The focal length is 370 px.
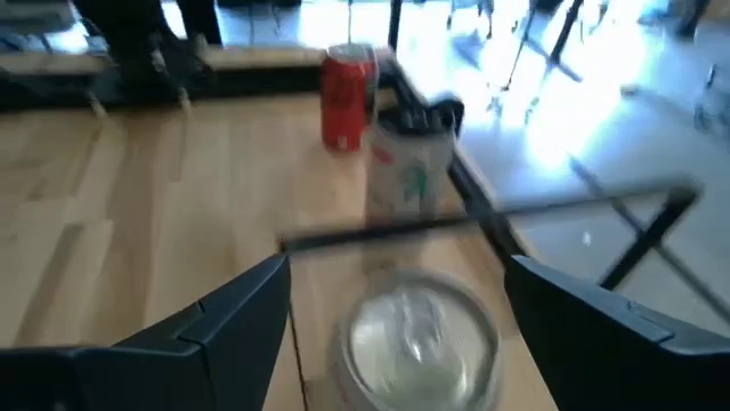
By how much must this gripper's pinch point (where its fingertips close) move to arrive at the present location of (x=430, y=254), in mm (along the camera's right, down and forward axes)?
(47, 29, 258)

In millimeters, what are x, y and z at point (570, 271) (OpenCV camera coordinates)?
(793, 260, 1474)

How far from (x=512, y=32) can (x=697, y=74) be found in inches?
58.34

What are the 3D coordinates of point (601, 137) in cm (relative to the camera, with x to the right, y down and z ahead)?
(136.5, -40.7, 219.4)

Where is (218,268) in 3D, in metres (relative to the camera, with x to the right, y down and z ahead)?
(-0.140, 0.057, 0.335)

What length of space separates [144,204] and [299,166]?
0.169m

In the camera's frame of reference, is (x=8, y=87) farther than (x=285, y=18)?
No

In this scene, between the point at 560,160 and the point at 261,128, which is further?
the point at 560,160

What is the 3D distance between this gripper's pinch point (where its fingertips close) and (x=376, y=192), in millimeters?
163

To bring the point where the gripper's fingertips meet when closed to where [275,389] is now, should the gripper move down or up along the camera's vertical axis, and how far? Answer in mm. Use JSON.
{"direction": "down", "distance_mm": 114}

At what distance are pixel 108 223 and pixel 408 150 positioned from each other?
313 millimetres

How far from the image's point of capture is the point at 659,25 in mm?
3728

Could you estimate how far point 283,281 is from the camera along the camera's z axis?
96 mm

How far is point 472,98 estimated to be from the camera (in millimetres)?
2413

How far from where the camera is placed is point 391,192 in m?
0.259

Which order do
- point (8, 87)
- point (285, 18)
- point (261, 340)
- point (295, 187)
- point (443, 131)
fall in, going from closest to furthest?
point (261, 340)
point (443, 131)
point (295, 187)
point (8, 87)
point (285, 18)

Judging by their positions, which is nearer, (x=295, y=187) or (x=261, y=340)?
(x=261, y=340)

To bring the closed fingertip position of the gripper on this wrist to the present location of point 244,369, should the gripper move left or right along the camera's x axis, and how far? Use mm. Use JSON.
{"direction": "left", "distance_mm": 36}

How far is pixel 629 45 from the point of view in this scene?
10.896 feet

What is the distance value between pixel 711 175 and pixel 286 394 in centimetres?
258.6

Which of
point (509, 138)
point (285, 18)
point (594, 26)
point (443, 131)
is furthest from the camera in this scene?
point (594, 26)

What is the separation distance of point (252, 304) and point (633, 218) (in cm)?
206.6

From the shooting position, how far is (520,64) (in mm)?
2847

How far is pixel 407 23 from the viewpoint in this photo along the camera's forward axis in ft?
10.429

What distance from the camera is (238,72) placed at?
22.50 inches

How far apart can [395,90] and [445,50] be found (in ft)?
8.571

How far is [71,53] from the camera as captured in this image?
0.594 metres
